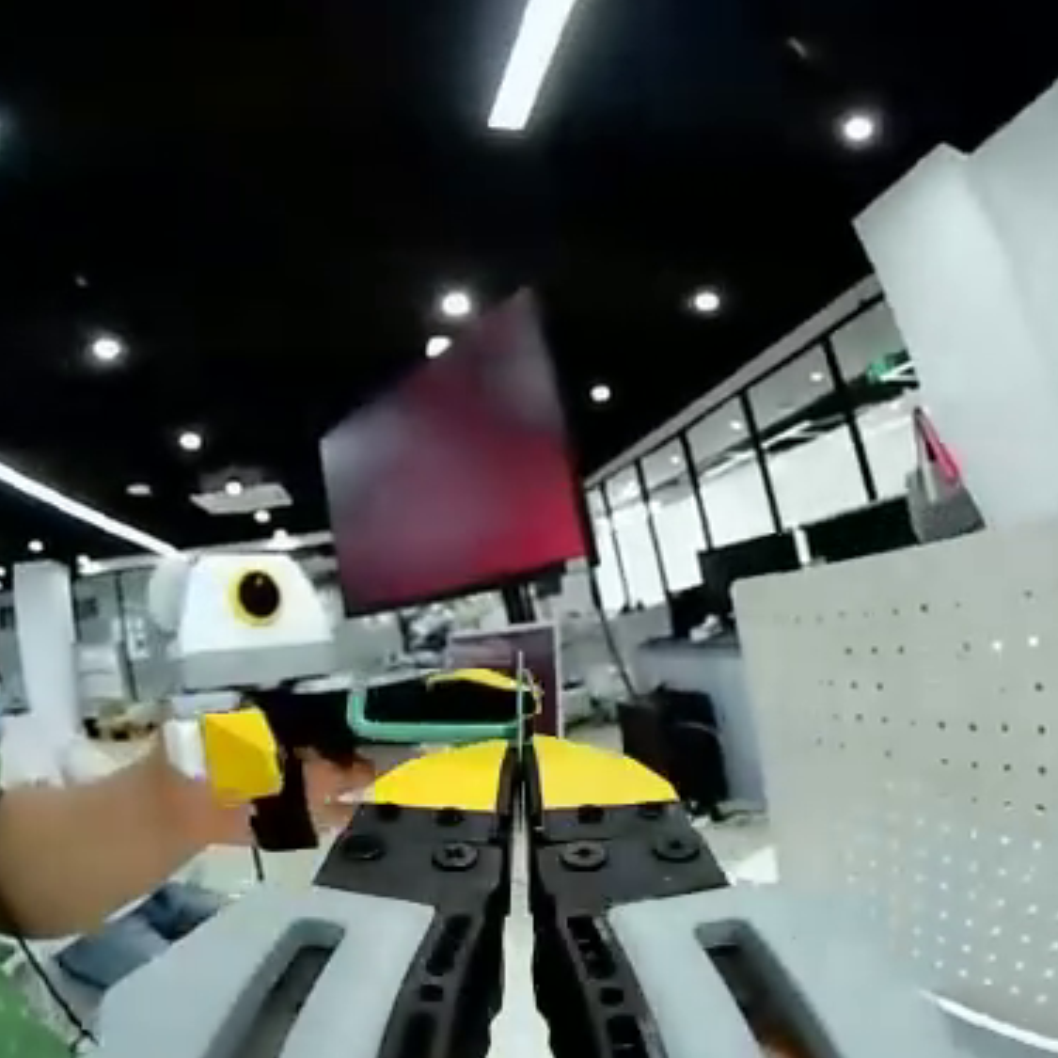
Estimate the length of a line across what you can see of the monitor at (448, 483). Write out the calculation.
Physical span ≈ 33.3 cm
Opposite edges: (422, 367), (472, 587)
Span in the image = √((472 - 422)² + (587 - 367)²) = 226 px
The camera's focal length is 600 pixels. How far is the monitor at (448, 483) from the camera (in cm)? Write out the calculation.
Distance from the camera = focal length × physical span / span in the image = 600 × 33.3 / 226 = 88.4 cm
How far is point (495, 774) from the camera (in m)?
0.09
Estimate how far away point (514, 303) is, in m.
0.74
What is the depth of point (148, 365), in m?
3.17
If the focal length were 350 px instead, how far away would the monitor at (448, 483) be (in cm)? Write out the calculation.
Distance from the camera = focal length × physical span / span in the image = 350 × 33.3 / 226 = 51.6 cm
